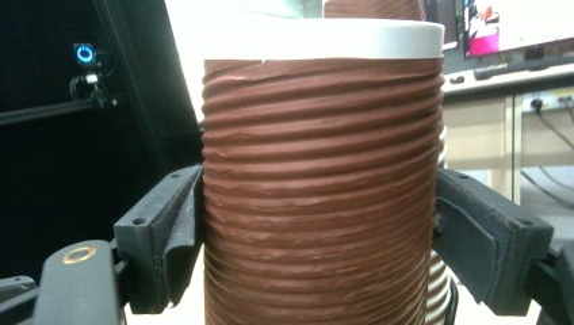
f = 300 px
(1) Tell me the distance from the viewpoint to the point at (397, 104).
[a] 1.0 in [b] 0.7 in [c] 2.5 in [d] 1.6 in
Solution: c
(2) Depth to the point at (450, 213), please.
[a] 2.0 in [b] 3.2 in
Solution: b
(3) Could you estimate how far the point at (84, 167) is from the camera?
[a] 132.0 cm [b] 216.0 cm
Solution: a
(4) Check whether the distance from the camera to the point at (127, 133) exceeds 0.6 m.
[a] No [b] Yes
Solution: b
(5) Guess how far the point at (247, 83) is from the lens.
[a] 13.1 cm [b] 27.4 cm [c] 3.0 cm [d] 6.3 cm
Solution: d
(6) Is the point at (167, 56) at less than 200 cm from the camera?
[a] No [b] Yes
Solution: b
